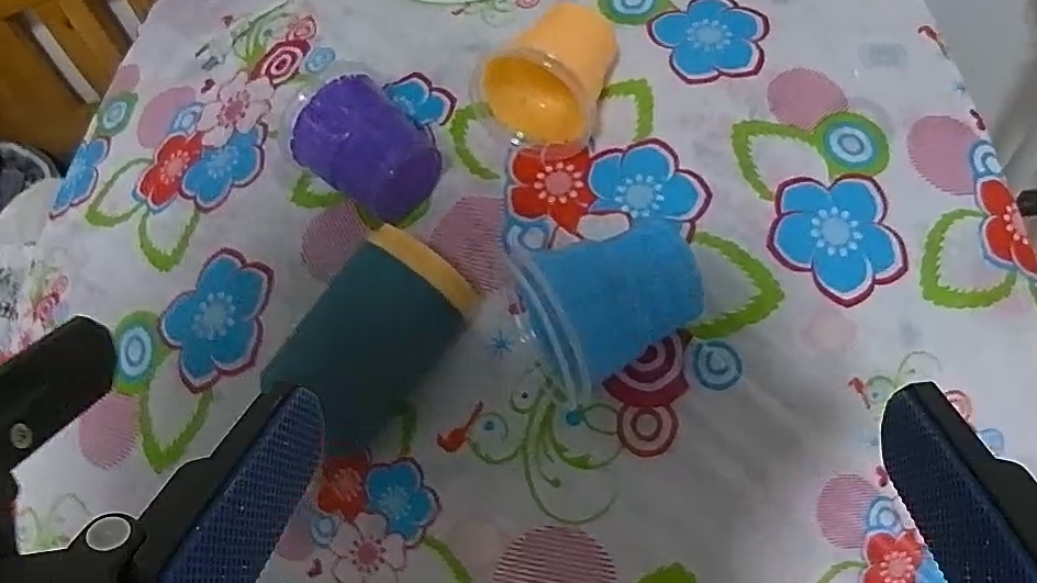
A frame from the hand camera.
Q: Taking the purple cup at (365, 147) as the fixed target, in which direction, right or left, must the blue cup at (612, 302) travel within the frame?
A: left
Q: Is the width of the purple cup at (365, 147) greater than 0.1 m?
A: no
Q: To be placed on the purple cup at (365, 147), does the blue cup at (612, 302) have to go down or up in the frame?
A: up
